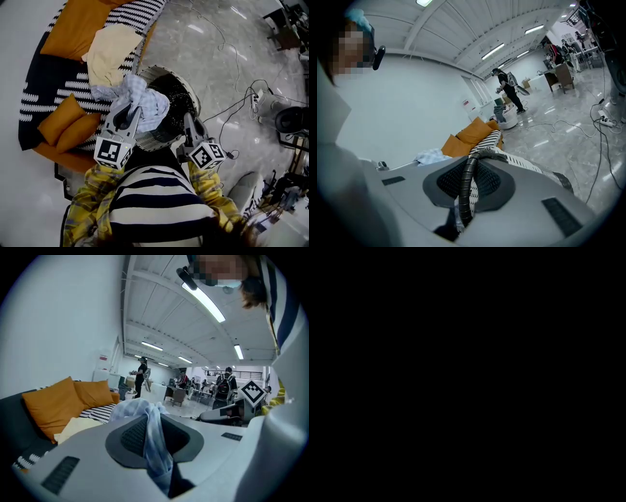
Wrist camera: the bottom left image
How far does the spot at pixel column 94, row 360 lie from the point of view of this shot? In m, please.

1.173 meters.

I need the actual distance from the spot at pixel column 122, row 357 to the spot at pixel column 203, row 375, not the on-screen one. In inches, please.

233.2 inches.

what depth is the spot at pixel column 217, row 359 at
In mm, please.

3349 millimeters.

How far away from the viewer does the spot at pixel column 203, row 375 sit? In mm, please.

4437 millimeters.

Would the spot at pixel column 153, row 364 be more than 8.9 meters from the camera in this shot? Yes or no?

No.

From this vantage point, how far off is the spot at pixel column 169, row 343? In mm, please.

3529 millimeters.

